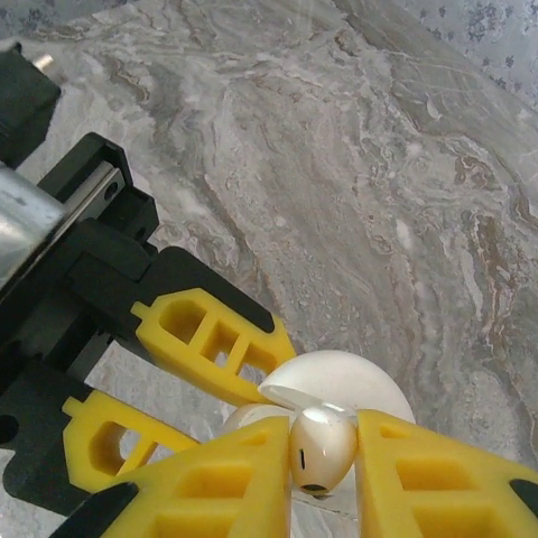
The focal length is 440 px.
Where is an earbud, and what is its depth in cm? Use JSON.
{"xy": [323, 434], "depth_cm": 8.3}
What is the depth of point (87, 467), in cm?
9.9
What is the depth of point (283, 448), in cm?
7.6
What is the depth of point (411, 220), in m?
0.41
